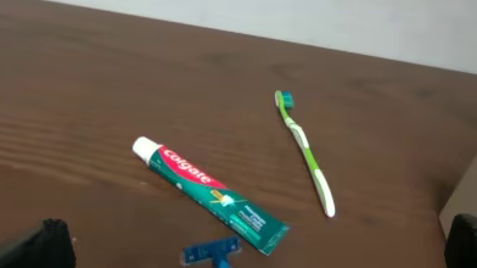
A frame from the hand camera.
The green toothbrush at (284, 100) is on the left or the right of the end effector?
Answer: Right, no doubt.
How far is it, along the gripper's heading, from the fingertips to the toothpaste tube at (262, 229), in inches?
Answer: 6 inches ahead.
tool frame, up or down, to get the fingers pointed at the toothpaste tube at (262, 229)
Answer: It's down.
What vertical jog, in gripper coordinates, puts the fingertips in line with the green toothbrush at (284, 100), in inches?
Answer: Shift 5 inches down.
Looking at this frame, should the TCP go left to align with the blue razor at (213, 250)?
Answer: Yes
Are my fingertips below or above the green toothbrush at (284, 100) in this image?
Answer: In the image, the fingertips are below the green toothbrush at (284, 100).
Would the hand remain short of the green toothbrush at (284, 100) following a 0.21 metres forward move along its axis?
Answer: Yes
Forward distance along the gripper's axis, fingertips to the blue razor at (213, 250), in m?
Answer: I'd say 0.13 metres.
